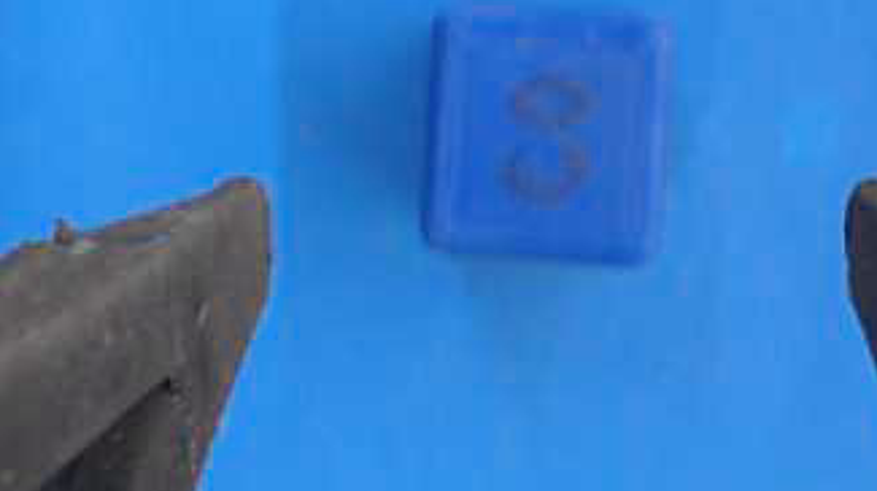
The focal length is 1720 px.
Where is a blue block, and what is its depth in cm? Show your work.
Position in the image: (546, 133)
Endpoints: (540, 257), (550, 9)
Span in pixels = √((550 − 540)² + (257 − 9)²) = 248 px
True span ≈ 4.0 cm
Distance = focal length × true span ÷ span in pixels = 1720 × 4.0 ÷ 248 = 27.7 cm
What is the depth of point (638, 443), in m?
0.316
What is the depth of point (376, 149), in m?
0.312
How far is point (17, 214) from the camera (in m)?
0.313
